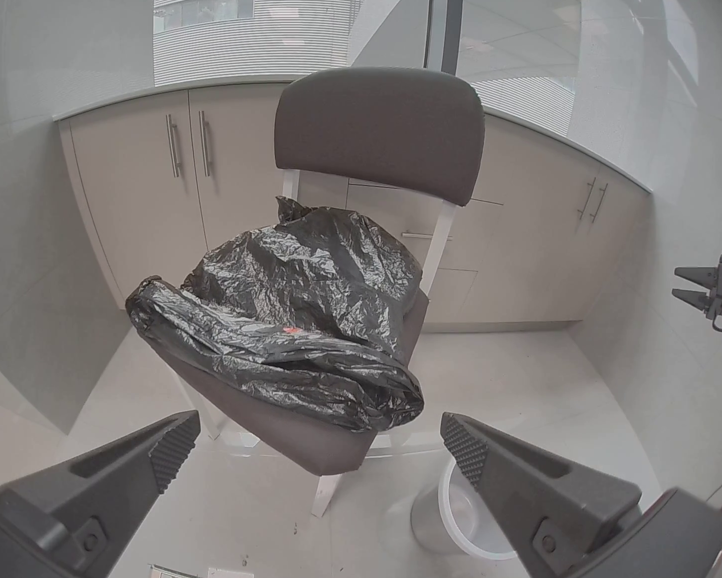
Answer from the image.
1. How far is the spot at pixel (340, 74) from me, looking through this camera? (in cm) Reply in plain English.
Roughly 37.3 centimeters.
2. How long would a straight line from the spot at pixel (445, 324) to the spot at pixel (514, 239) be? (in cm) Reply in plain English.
I'd say 43.5 centimeters.
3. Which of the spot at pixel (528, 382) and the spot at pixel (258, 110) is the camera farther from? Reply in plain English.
Looks like the spot at pixel (528, 382).
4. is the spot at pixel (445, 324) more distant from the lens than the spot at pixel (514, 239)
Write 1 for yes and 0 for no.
1
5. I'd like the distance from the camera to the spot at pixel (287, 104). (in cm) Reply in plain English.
42.4 centimeters.
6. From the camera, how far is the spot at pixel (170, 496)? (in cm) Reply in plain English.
Close to 40.1 centimeters.
